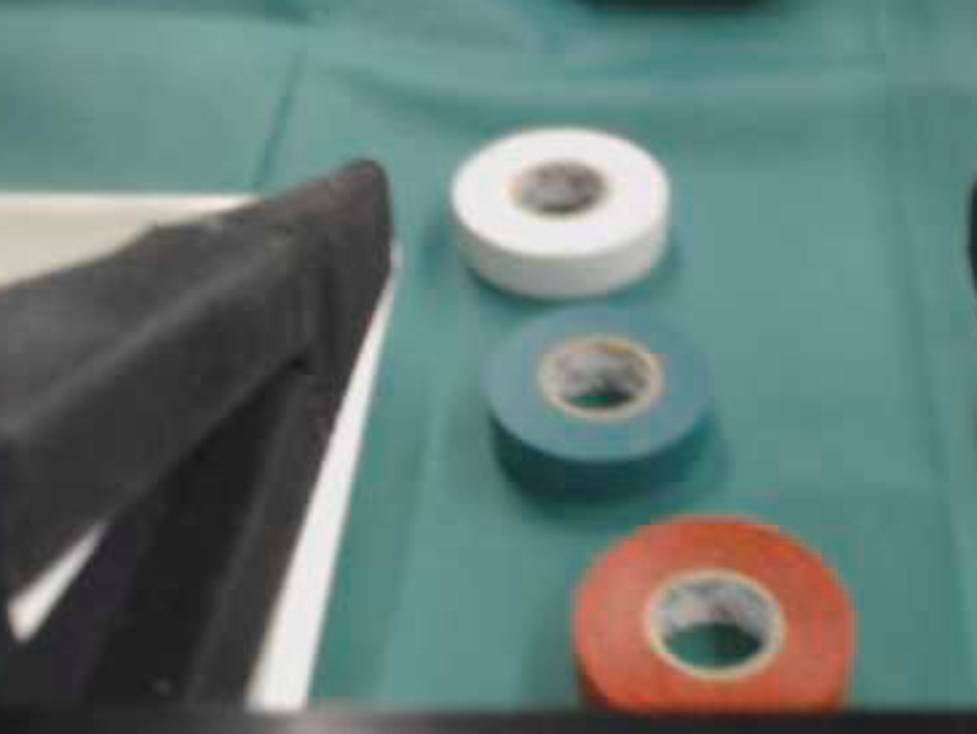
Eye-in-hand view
**closer to camera: the green cloth at (x=41, y=44) or the blue tape roll at (x=595, y=392)?**
It looks like the blue tape roll is nearer.

**Would the blue tape roll at (x=595, y=392) make it through a 4 centimeters-wide passage? Yes or no?**
No.

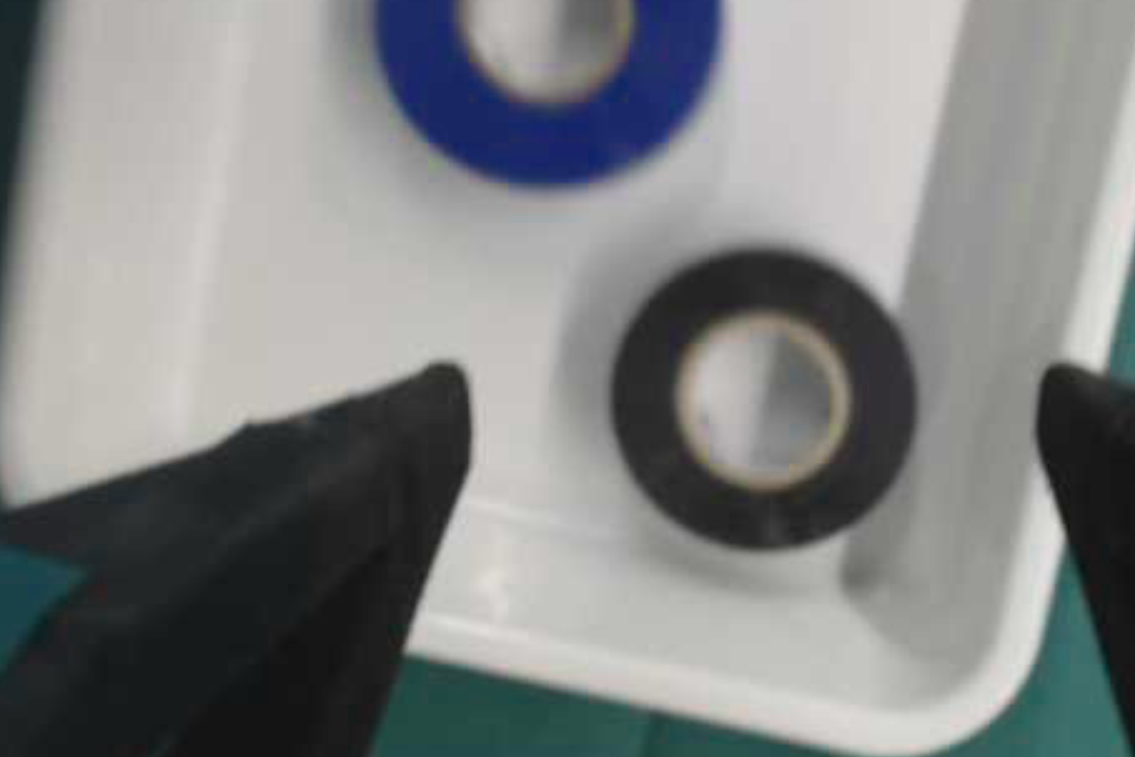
**Would the black tape roll at (x=780, y=287) make it through a 10 centimeters-wide passage? Yes or no?**
Yes.

